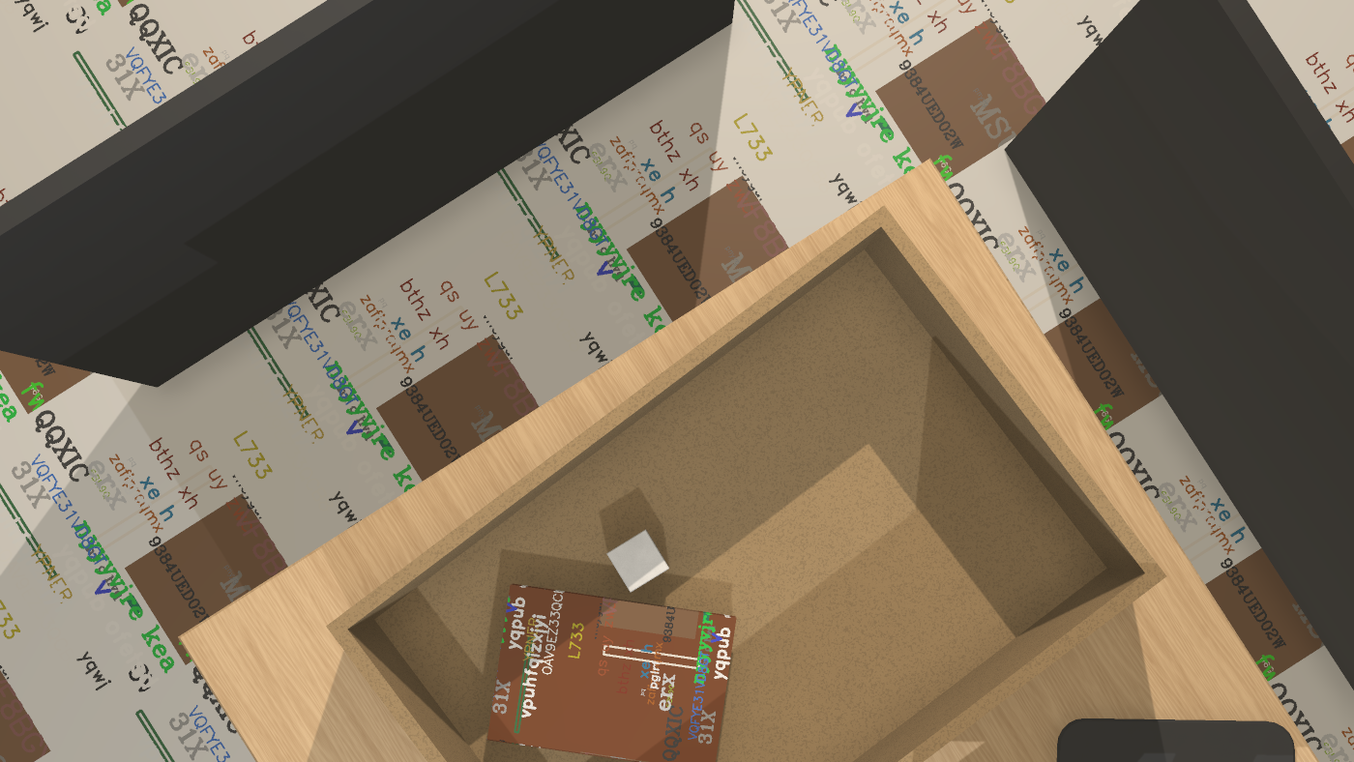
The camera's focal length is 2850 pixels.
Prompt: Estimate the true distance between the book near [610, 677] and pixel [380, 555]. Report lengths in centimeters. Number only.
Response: 25

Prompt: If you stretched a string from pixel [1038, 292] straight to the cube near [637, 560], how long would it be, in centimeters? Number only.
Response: 111

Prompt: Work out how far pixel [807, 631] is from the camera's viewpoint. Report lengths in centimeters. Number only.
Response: 265

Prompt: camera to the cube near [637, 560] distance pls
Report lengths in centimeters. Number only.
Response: 261

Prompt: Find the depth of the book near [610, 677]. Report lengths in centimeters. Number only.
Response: 261

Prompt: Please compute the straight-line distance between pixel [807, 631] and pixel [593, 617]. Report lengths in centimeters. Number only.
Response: 20

